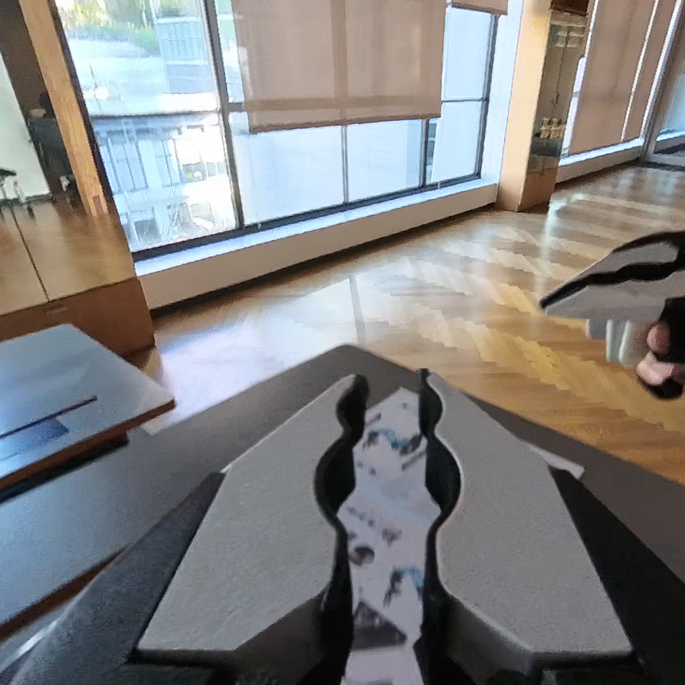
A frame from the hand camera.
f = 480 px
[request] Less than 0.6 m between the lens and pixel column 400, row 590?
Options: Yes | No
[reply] Yes
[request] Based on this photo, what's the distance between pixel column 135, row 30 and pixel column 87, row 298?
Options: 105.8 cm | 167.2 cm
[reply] 167.2 cm
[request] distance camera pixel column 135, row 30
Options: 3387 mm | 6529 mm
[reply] 3387 mm
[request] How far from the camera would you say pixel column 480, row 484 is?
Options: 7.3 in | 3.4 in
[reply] 3.4 in
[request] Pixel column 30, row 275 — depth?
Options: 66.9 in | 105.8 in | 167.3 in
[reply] 105.8 in
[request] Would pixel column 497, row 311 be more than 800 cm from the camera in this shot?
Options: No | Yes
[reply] No
